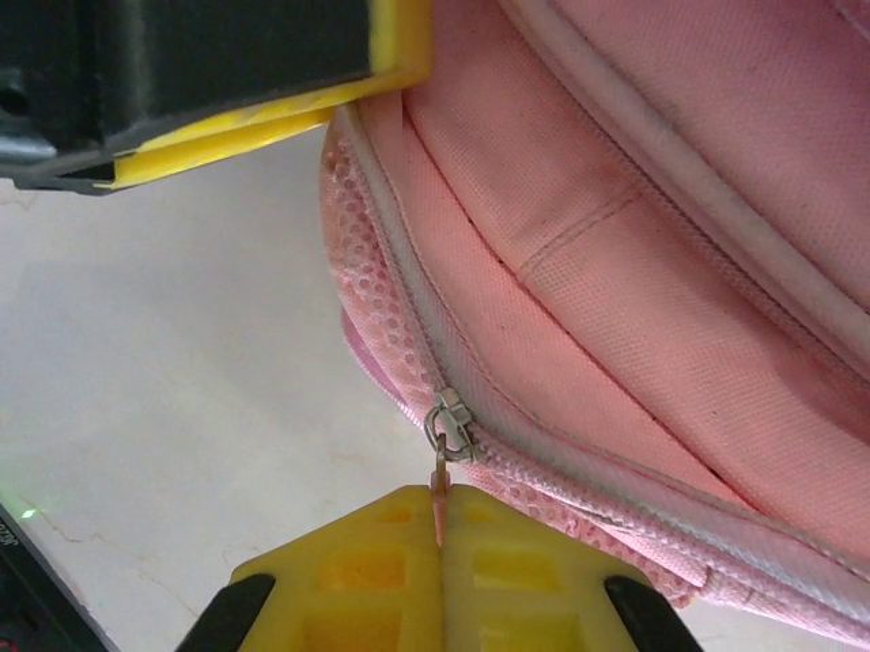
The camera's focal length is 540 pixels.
Input: Do you know how far the fingertips are from the slider located at (447, 428)? Reply in plain English.
Output: The fingertips are 0.020 meters from the slider located at (447, 428).
